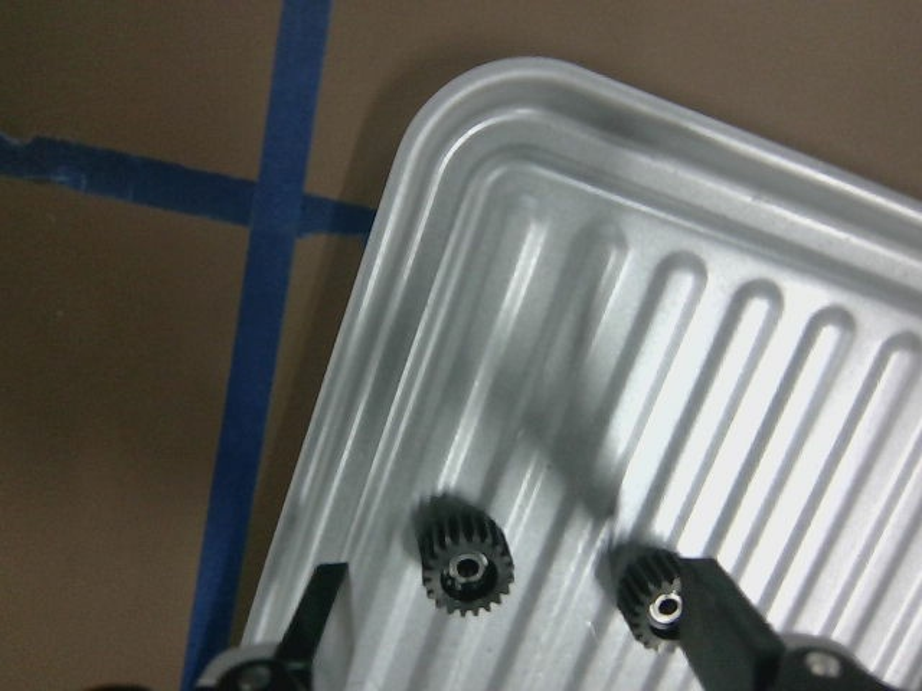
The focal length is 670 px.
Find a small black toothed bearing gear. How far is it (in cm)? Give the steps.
Location: (466, 554)
Edges: (466, 506), (466, 613)
Size in pixels = 613 - 506 = 107 px
Physical size ≈ 2.5 cm
Distance = focal length · physical size / size in pixels = 670 · 2.5 / 107 = 15.7 cm
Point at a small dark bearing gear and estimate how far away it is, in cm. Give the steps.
Location: (651, 583)
Edges: (650, 550), (650, 648)
Size in pixels = 648 - 550 = 98 px
Physical size ≈ 2.3 cm
Distance = focal length · physical size / size in pixels = 670 · 2.3 / 98 = 15.7 cm
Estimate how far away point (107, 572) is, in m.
0.162
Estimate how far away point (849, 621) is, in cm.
18.0
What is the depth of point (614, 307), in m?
0.157
